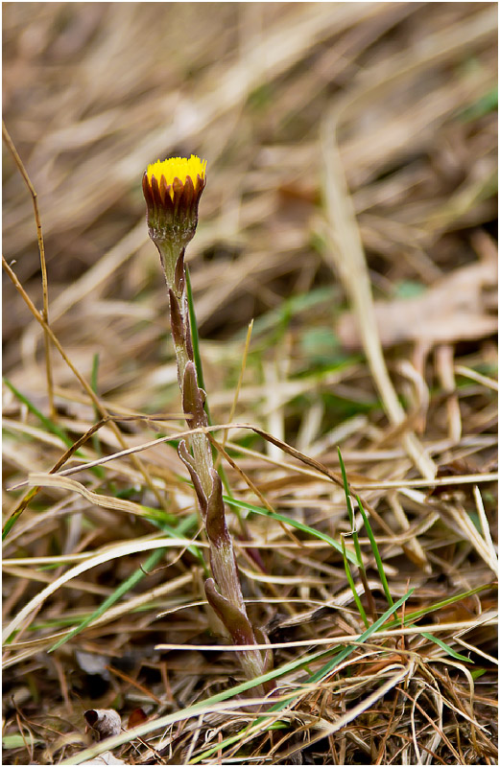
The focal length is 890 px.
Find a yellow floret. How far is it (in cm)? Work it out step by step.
Pixel: (177, 169)
Edges: (147, 172), (205, 166)
Size in the image = √((205 − 147)² + (172 − 166)²) = 58 px
Real size ≈ 1.2 cm
Distance from the camera = focal length × real size ÷ size in the image = 890 × 1.2 ÷ 58 = 18.4 cm
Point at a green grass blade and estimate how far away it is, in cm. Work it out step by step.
Pixel: (309, 681)
Edges: (192, 763), (413, 591)
Size in the image = √((413 − 192)² + (763 − 591)²) = 280 px
Real size ≈ 5.9 cm
Distance from the camera = focal length × real size ÷ size in the image = 890 × 5.9 ÷ 280 = 18.8 cm
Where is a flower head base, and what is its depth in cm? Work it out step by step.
Pixel: (174, 198)
Edges: (167, 246), (179, 157)
Size in the image = √((179 − 167)² + (246 − 157)²) = 90 px
Real size ≈ 1.8 cm
Distance from the camera = focal length × real size ÷ size in the image = 890 × 1.8 ÷ 90 = 17.8 cm
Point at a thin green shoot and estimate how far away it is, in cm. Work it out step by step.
Pixel: (291, 523)
Edges: (223, 496), (355, 555)
Size in the image = √((355 − 223)² + (555 − 496)²) = 145 px
Real size ≈ 3.3 cm
Distance from the camera = focal length × real size ÷ size in the image = 890 × 3.3 ÷ 145 = 20.3 cm
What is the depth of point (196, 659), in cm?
21.6
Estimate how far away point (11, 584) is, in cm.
23.8
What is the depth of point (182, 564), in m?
0.228
